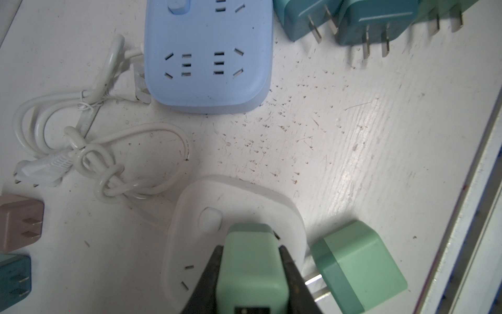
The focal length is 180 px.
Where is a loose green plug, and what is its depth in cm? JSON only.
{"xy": [358, 266], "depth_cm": 11.5}
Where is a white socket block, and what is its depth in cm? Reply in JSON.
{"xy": [236, 201], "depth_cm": 12.3}
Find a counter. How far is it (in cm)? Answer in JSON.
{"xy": [352, 135], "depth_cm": 14.0}
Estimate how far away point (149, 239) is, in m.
0.168
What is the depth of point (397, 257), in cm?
13.5
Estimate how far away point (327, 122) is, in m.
0.143
